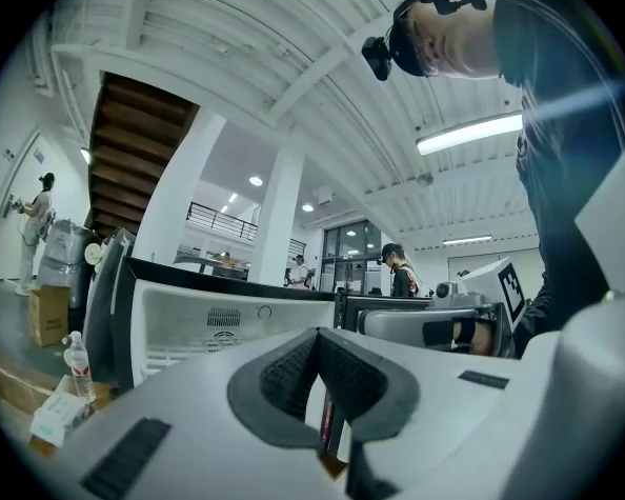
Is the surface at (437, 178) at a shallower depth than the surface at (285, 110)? no
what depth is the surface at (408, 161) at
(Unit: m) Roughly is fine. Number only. 1.8
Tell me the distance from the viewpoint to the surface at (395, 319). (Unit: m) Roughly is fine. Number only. 0.1
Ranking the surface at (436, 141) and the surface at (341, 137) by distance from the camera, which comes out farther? surface at (341, 137)
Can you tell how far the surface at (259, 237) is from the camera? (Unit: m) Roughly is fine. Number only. 1.2
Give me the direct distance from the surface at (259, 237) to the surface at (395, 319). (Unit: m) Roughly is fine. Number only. 1.2
